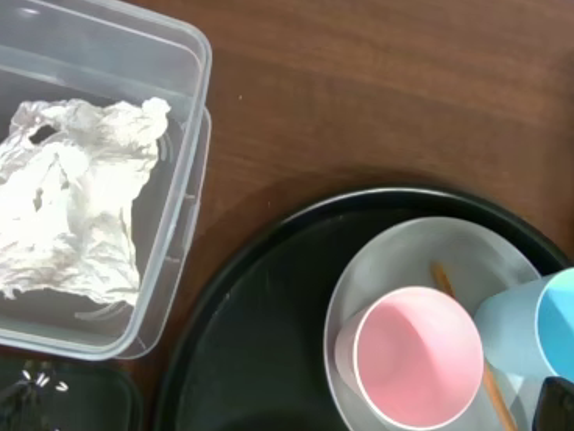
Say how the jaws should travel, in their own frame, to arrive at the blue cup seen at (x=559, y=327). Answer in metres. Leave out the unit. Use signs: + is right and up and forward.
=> (0.181, -0.140, 0.210)
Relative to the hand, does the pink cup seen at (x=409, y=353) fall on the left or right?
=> right
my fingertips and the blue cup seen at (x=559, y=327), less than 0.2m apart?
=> no
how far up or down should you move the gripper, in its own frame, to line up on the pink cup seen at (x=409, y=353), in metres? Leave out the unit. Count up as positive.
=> -0.123
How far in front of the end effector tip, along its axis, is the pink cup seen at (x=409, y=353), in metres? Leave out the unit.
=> 0.164
